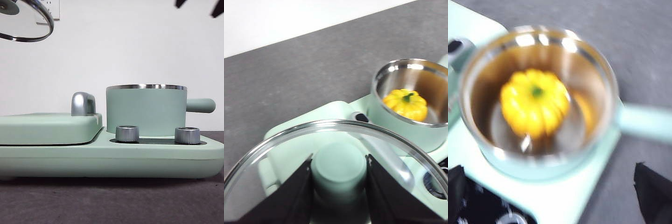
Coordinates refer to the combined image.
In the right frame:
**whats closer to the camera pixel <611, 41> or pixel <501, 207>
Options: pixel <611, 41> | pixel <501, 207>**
pixel <501, 207>

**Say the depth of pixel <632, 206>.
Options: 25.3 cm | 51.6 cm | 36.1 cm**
36.1 cm

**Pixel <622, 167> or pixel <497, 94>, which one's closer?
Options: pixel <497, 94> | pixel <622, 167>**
pixel <497, 94>

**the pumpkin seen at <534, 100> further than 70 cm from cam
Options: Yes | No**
No

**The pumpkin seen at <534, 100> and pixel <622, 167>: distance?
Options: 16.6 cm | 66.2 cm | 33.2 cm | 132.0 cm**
16.6 cm

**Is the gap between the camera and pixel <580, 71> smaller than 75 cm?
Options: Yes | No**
Yes

